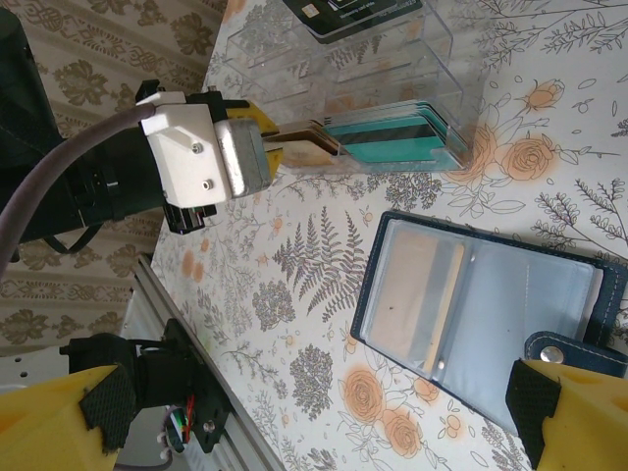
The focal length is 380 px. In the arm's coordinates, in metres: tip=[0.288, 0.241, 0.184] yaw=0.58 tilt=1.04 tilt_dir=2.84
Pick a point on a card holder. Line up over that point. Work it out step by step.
Card holder: pixel (454, 301)
Going straight down, the gripper lands at: (552, 358)
Gap right in the picture ≈ -0.048 m
Gap up in the picture ≈ 0.035 m
Picture right, in the arm's axes = (cos(yaw), sin(yaw)) = (cos(0.58), sin(0.58)) = (0.836, 0.548)
Picture up, in the arm's axes = (-sin(yaw), cos(yaw)) = (-0.548, 0.836)
Move = gap right × picture right + gap up × picture up = -0.048 × (0.836, 0.548) + 0.035 × (-0.548, 0.836) = (-0.059, 0.003) m
Target = tip + move = (0.288, 0.241) + (-0.059, 0.003) = (0.229, 0.244) m
Distance to move = √((-0.059)² + 0.003²) = 0.059 m
Lined up before moving (within 0.02 m)? 0.059 ≥ 0.02, so no
